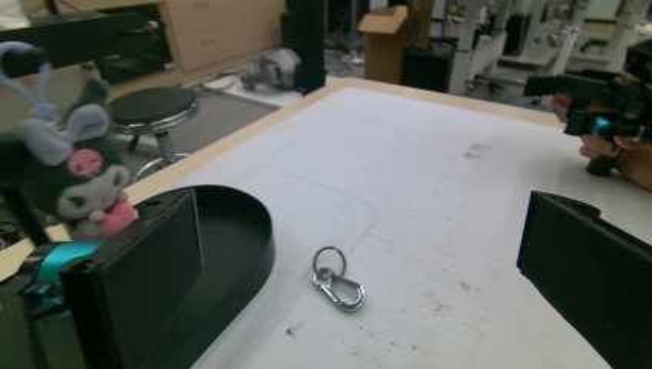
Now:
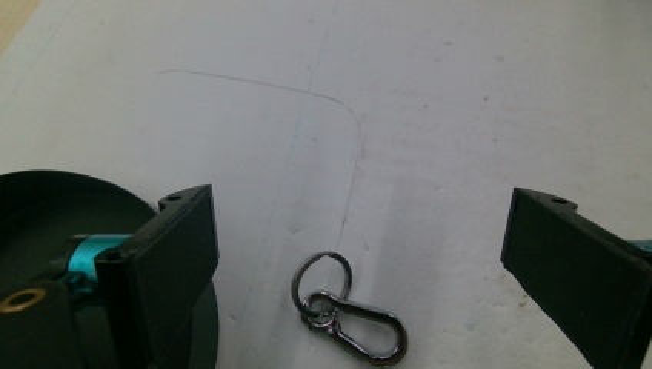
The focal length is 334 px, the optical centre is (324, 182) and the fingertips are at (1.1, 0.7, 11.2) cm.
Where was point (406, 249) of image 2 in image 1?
[380, 268]
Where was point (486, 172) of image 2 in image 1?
[437, 249]
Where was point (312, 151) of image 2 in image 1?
[346, 219]
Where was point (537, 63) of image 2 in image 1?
[484, 211]
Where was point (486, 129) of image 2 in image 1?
[444, 231]
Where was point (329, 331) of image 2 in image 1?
[324, 286]
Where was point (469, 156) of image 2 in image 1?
[430, 240]
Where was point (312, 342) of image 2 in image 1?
[313, 292]
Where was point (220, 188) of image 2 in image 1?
[294, 222]
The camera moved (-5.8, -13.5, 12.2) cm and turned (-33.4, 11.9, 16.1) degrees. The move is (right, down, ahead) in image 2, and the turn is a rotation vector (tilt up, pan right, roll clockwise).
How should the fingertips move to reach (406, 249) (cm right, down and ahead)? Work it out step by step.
Same point in image 1: (380, 268)
Lens distortion: small
With the camera's turn undone = (380, 268) rotated by (33.4, -11.9, -16.1) degrees = (303, 60)
Disparity in y = 60 − 249 = -189 px
Pixels from centre = 60 − 182 = -122 px
Depth = (focal length × move down − pixels from centre × move ahead) / disparity = (334 × (-13.5) − (-122) × 12.2) / (-189) = (-4509 − (-1488.4)) / (-189) = -3020.6 / (-189) = 16.0 cm
Right of the camera = (x − centre x) × depth / focal length = (406 − 324) × 16.0 / 334 = 3.9 cm
Down from the camera = (y − centre y) × depth / focal length = (249 − 182) × 16.0 / 334 = 3.2 cm
From the fingertips = (right, down, depth) − fingertips = (3.9, 3.2, 16.0) − (1.1, 0.7, 11.2) = (2.8, 2.5, 4.8) cm
Would closing now pinch that exact spot? no
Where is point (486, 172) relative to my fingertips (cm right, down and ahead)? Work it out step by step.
Same point in image 1: (437, 249)
Lens distortion: small
With the camera's turn undone = (437, 249) rotated by (33.4, -11.9, -16.1) degrees = (354, 24)
Disparity in y = 24 − 172 = -148 px
Pixels from centre = 24 − 182 = -158 px
Depth = (focal length × move down − pixels from centre × move ahead) / disparity = (334 × (-13.5) − (-158) × 12.2) / (-148) = (-4509 − (-1927.6)) / (-148) = -2581.4 / (-148) = 17.4 cm
Right of the camera = (x − centre x) × depth / focal length = (486 − 324) × 17.4 / 334 = 8.4 cm
Down from the camera = (y − centre y) × depth / focal length = (172 − 182) × 17.4 / 334 = -0.5 cm
From the fingertips = (right, down, depth) − fingertips = (8.4, -0.5, 17.4) − (1.1, 0.7, 11.2) = (7.3, -1.2, 6.2) cm
Would closing now pinch that exact spot? no
